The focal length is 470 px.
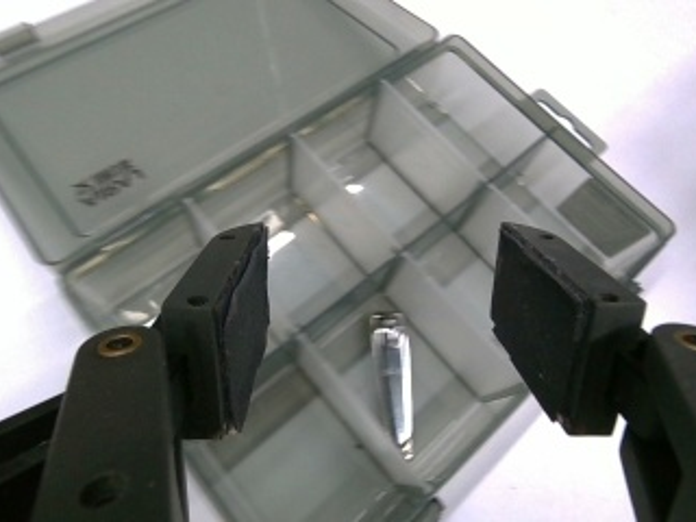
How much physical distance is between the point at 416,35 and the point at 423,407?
0.673 ft

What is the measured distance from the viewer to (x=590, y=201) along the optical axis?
0.213 meters

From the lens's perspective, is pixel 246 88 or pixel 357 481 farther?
pixel 246 88

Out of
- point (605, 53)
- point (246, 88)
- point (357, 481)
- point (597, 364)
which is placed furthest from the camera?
point (605, 53)

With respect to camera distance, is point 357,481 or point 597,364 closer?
point 597,364

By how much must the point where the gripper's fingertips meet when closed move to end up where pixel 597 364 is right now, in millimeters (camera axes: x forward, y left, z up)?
(-34, -31, -15)

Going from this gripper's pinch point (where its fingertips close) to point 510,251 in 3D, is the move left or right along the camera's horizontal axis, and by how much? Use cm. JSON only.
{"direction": "right", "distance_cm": 2.4}

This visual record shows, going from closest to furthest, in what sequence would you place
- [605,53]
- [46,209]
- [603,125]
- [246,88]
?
[46,209], [246,88], [603,125], [605,53]

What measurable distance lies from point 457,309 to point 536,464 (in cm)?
7.8

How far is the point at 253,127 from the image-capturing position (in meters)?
0.231

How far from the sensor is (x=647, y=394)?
7.0 centimetres

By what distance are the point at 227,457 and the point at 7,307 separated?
10.6 centimetres

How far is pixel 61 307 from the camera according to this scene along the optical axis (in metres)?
0.190

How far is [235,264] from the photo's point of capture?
0.087 metres

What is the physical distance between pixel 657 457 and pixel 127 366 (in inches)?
3.01

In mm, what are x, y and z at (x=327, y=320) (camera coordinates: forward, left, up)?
(170, 7, -21)

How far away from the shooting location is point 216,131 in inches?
8.99

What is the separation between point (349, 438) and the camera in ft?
0.597

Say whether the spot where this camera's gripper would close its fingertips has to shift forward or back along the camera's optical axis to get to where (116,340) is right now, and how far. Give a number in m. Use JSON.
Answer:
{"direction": "back", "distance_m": 0.039}

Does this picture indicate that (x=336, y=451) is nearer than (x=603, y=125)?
Yes

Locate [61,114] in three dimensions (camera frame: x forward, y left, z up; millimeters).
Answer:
(223, 135, 69)

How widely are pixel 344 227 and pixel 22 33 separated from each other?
0.618ft

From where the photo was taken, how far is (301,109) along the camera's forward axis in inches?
9.37

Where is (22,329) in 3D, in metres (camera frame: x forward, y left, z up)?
(0.185, 0.127, -0.027)

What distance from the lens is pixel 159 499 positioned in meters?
0.048

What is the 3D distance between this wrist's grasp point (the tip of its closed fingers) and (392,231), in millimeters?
111
